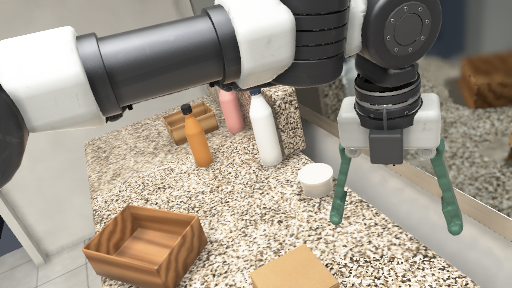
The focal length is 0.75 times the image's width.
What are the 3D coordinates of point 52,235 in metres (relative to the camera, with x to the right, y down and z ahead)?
(-1.317, 0.592, 2.507)

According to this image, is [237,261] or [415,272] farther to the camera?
[237,261]

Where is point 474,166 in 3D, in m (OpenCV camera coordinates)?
(0.398, 0.041, 0.705)

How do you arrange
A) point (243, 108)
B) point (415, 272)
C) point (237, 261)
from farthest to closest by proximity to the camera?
point (243, 108)
point (237, 261)
point (415, 272)

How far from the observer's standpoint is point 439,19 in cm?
33.0

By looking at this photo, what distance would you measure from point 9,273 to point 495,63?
288.4cm

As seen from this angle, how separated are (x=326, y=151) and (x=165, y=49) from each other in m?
1.04

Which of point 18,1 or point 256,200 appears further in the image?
point 18,1

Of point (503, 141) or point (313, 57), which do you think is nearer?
point (313, 57)

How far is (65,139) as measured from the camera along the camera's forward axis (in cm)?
232.2

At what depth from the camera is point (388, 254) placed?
82.0 cm

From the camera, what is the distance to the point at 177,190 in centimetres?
121.5

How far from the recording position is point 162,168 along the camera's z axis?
1358mm

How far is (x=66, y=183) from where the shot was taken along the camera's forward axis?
2.42 m

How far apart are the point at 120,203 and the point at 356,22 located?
107.7 cm

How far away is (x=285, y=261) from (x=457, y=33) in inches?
20.10

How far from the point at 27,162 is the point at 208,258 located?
6.020ft

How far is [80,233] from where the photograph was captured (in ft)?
8.47

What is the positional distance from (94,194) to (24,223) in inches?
56.96

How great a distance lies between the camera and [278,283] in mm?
726

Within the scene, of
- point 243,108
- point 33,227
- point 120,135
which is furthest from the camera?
point 33,227

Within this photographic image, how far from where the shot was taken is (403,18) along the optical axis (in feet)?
1.04

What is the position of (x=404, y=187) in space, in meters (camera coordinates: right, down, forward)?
(0.367, 0.107, 0.956)
